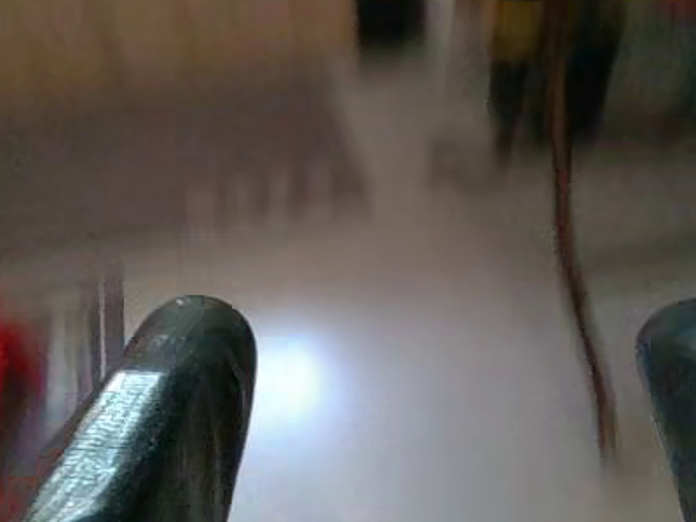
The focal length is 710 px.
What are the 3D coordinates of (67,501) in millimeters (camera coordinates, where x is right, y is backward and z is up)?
(-23, -60, -20)

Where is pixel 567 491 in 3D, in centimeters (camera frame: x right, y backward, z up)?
(25.1, -78.3, -26.3)

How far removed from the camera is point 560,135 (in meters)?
0.80

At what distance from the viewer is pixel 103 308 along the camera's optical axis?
3.337 feet

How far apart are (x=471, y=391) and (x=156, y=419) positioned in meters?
0.83

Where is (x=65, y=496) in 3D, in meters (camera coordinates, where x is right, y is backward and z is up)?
(-0.024, -0.061, -0.020)

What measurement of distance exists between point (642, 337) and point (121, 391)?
0.07 m

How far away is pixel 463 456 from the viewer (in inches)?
32.20

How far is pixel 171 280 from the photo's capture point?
1040mm

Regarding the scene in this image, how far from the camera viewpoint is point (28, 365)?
957 millimetres

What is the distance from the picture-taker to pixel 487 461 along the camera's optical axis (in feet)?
2.67

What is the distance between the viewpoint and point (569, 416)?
0.84 meters

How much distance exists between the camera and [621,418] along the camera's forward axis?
83.2cm

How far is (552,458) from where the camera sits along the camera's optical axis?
80.9 cm
